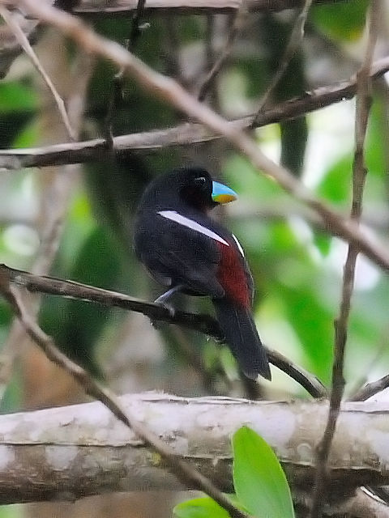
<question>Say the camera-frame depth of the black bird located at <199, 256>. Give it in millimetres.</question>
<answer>1211</answer>
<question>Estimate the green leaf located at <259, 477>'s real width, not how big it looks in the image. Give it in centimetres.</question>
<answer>3</answer>
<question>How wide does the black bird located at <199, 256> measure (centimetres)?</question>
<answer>9</answer>
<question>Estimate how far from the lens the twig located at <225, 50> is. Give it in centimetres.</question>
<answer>95</answer>
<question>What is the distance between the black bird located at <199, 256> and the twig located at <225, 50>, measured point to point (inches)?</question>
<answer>12</answer>
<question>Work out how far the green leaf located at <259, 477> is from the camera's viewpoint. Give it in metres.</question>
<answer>0.85</answer>
